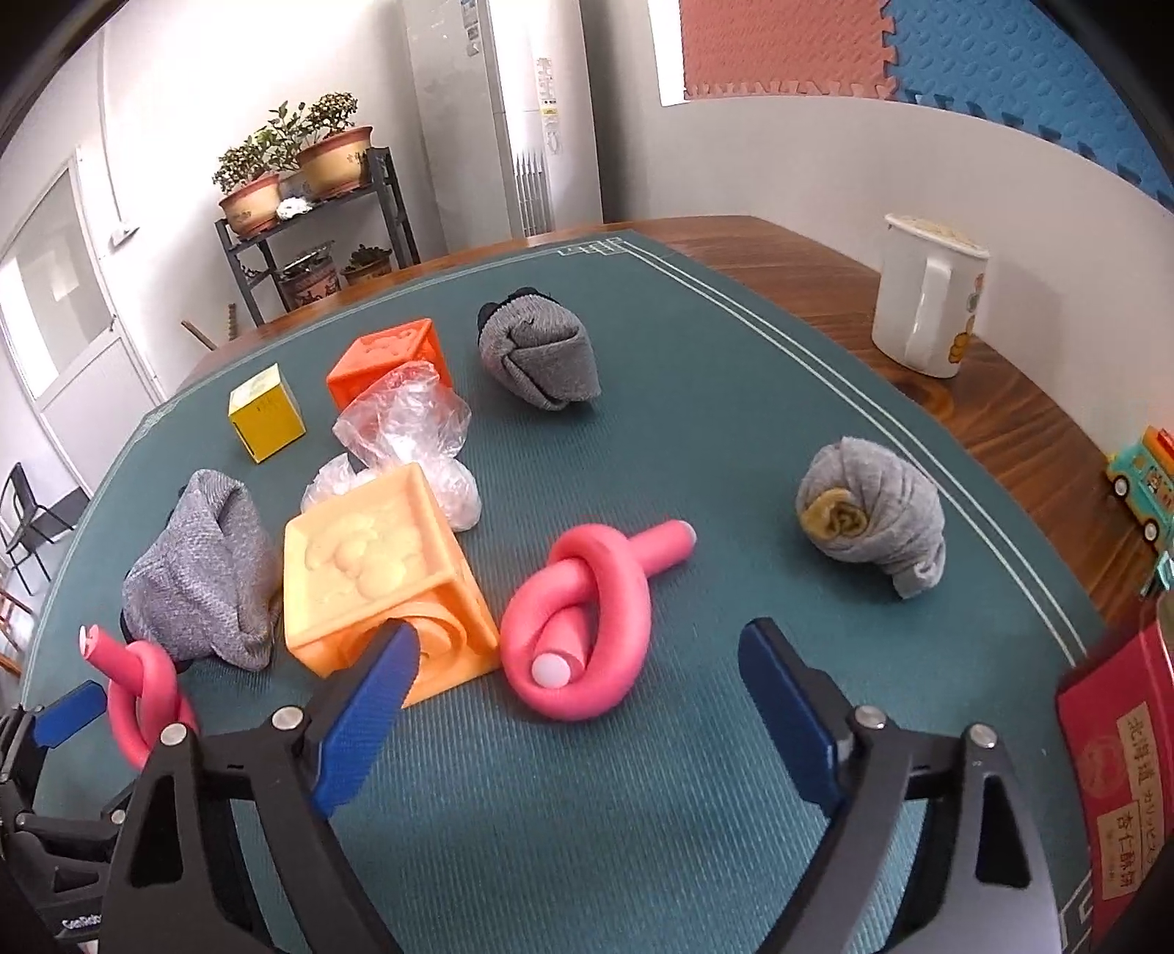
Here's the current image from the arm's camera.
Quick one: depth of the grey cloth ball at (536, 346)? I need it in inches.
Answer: 8.3 inches
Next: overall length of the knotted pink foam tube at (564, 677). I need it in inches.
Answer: 2.3 inches
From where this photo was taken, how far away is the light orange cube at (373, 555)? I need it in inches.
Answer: 4.7 inches
